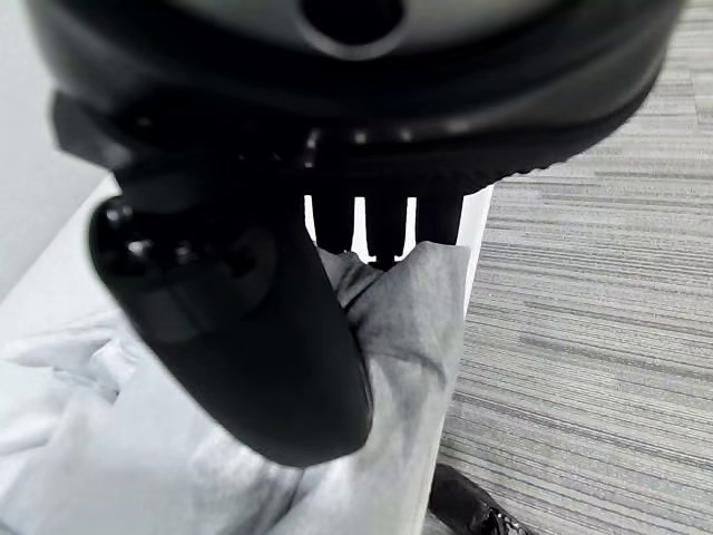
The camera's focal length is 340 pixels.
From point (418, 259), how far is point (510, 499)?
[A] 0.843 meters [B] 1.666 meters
[A] 0.843 meters
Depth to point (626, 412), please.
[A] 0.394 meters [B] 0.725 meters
[B] 0.725 meters
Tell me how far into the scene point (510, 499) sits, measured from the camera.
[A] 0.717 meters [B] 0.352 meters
[A] 0.717 meters
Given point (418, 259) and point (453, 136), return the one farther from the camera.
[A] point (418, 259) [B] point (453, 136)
[A] point (418, 259)
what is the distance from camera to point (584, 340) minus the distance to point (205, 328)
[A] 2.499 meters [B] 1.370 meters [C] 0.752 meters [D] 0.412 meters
[C] 0.752 meters
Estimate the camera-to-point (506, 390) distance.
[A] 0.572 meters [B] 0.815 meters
[B] 0.815 meters
